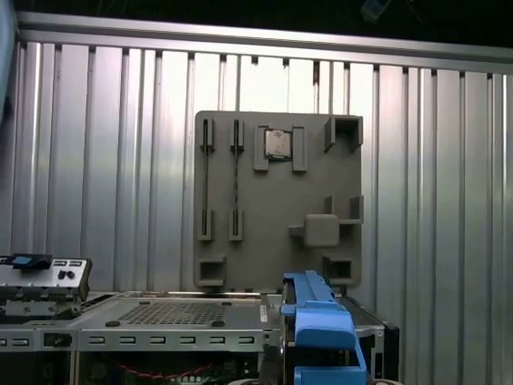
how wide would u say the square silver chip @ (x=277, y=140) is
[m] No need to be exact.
0.03
